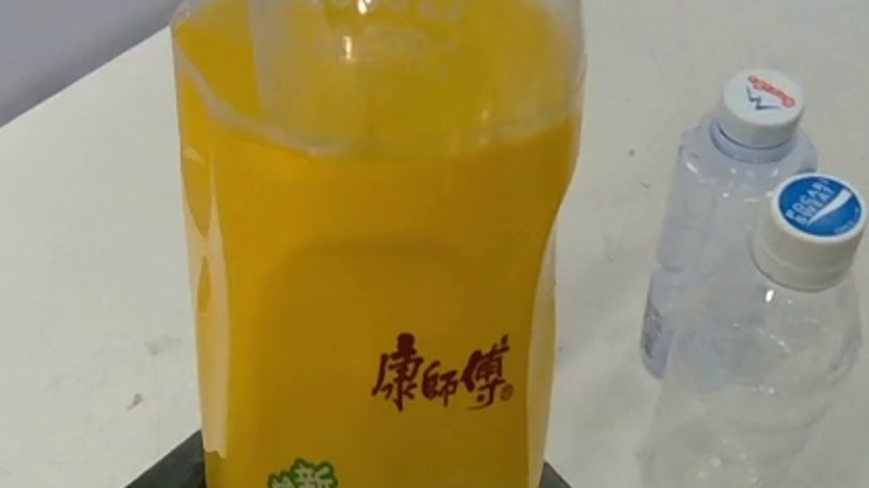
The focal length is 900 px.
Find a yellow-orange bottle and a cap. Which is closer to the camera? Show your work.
Yellow-orange bottle: at (380, 48), depth ≈ 7.9 cm
Cap: at (814, 225), depth ≈ 27.4 cm
Compare the depths: 7.9 < 27.4
Closer to the camera: yellow-orange bottle
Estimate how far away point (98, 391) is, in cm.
52.4
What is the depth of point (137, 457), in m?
0.496
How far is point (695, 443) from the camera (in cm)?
38.5
